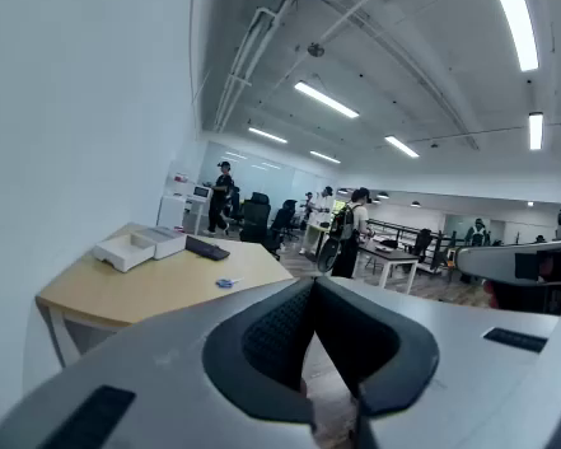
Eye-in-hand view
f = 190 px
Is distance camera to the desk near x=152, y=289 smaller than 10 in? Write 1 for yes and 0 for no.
0
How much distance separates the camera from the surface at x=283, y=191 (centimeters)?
552.9 cm.
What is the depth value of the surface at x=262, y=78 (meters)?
3.416 m.
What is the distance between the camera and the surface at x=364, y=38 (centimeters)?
166.8 cm.
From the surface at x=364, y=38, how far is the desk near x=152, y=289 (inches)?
128.6 in.
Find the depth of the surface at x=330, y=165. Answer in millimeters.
5283 mm.
